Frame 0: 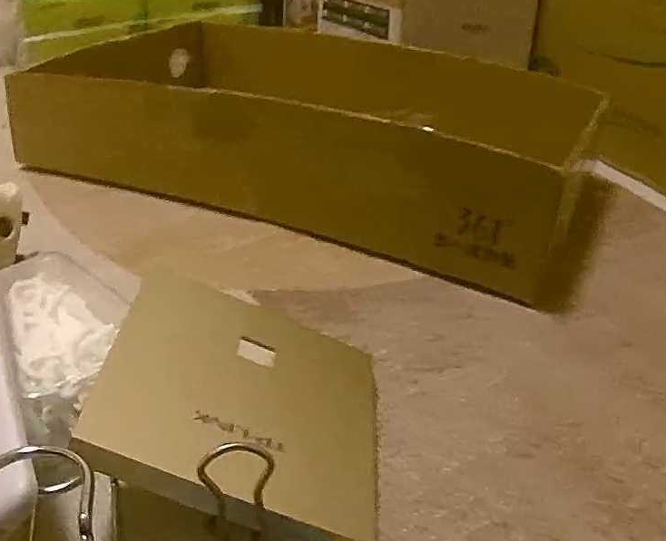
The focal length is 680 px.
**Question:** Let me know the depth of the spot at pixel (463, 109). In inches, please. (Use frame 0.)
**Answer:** 19.1 inches.

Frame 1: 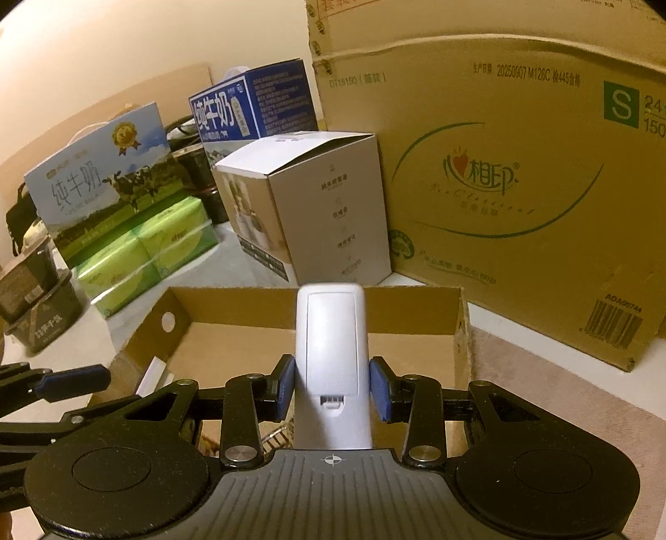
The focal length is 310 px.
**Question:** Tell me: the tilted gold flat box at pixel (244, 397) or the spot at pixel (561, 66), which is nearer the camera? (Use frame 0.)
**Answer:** The tilted gold flat box at pixel (244, 397).

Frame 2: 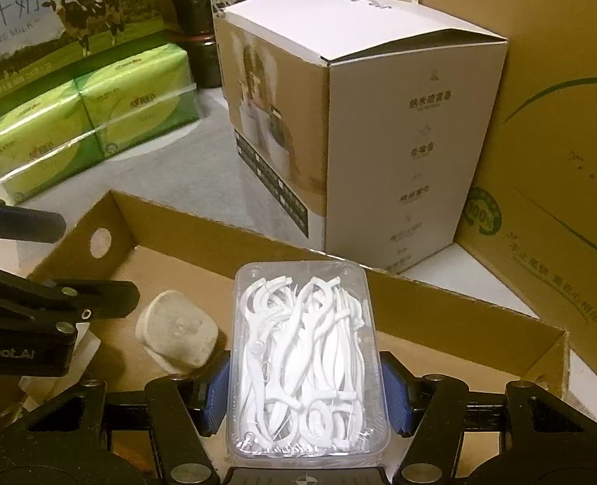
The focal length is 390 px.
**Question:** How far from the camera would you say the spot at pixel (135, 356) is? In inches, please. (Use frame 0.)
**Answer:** 7.3 inches.

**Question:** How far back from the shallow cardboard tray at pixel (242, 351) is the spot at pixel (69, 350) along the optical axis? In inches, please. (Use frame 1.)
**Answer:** 2.2 inches.

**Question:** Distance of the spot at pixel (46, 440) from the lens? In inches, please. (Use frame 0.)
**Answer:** 7.4 inches.

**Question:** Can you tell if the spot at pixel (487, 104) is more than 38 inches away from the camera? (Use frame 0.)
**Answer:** No.

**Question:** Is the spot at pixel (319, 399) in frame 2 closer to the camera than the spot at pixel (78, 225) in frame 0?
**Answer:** Yes.

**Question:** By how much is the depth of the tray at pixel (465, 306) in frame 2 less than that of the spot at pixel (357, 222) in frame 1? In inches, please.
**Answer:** 4.7 inches.

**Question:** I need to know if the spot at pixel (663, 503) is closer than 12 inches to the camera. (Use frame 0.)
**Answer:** Yes.

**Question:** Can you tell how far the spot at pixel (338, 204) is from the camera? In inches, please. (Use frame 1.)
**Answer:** 11.8 inches.

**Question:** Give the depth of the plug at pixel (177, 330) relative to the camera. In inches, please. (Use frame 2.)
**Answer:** 9.2 inches.

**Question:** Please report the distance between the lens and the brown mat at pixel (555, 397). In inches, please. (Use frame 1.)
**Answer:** 8.4 inches.

